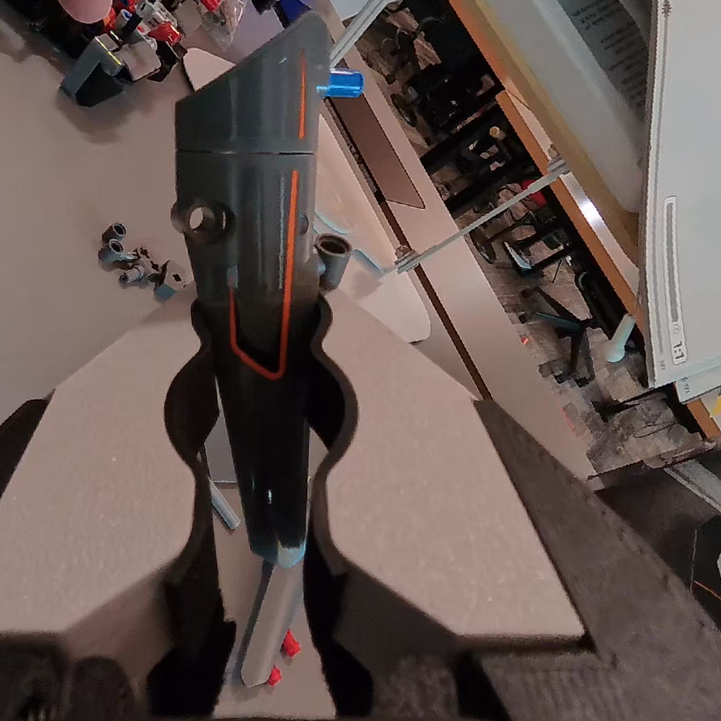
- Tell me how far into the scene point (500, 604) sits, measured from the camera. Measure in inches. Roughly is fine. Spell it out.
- three inches
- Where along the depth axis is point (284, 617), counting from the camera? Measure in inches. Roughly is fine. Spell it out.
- nine inches
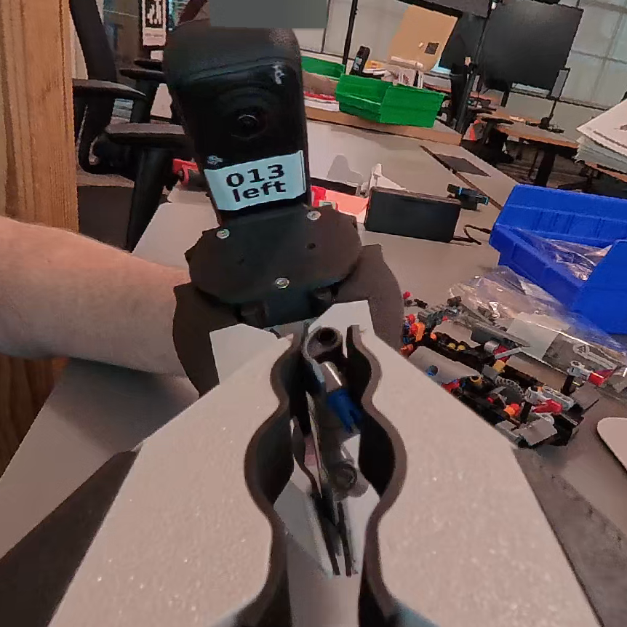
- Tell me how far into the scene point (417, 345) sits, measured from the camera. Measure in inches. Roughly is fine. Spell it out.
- seventeen inches
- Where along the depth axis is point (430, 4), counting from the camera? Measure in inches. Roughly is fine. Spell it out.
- seventy-six inches
